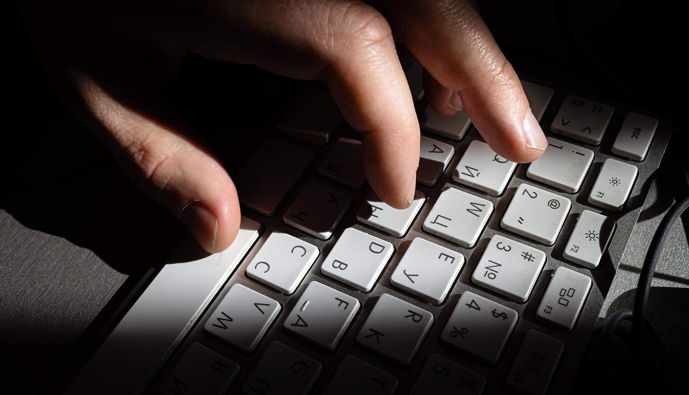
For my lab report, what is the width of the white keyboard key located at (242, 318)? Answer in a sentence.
The width across the white keyboard key located at (242, 318) works out to 15 mm.
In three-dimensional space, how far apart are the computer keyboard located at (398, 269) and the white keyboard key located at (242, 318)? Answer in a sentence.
Going straight from the computer keyboard located at (398, 269) to the white keyboard key located at (242, 318) covers 39 mm.
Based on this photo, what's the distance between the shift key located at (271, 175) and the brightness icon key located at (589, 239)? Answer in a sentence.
The Euclidean distance from the shift key located at (271, 175) to the brightness icon key located at (589, 239) measures 84 mm.
